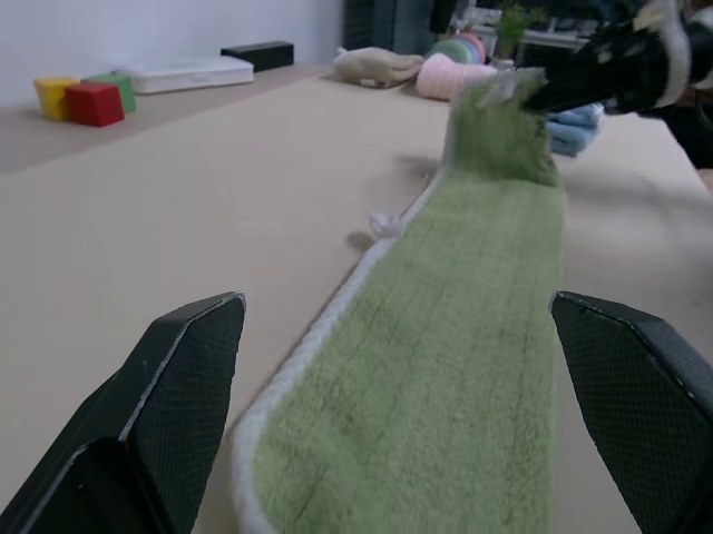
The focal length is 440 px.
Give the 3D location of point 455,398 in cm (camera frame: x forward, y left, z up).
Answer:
(18.8, -4.3, -5.6)

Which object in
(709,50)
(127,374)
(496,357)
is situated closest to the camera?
(127,374)

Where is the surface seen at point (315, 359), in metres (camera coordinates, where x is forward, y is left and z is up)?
(0.200, 0.018, -0.041)

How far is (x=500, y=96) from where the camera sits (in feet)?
1.289

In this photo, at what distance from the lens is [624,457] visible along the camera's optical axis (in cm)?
7.3

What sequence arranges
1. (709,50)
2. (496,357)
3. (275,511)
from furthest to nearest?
(709,50) > (496,357) > (275,511)

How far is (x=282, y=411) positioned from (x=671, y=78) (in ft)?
1.211

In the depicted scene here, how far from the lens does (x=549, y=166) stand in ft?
1.309

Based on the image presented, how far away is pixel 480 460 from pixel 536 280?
14.4cm

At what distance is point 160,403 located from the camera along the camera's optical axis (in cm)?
6.3

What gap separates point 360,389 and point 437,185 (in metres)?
0.243

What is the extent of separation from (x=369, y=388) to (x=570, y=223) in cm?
25.3

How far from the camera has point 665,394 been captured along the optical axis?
0.065 m

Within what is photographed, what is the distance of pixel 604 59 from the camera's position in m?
0.347

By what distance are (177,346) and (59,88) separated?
1.819 feet

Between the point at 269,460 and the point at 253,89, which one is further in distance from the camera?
the point at 253,89

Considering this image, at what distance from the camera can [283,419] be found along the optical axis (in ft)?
0.563

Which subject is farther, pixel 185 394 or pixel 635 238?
pixel 635 238

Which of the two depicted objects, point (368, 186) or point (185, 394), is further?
point (368, 186)

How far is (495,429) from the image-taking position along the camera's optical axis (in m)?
0.176

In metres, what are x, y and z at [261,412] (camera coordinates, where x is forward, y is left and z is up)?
(0.174, 0.037, -0.057)

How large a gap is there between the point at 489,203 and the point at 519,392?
201mm

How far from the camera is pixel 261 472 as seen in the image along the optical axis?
15.2 centimetres
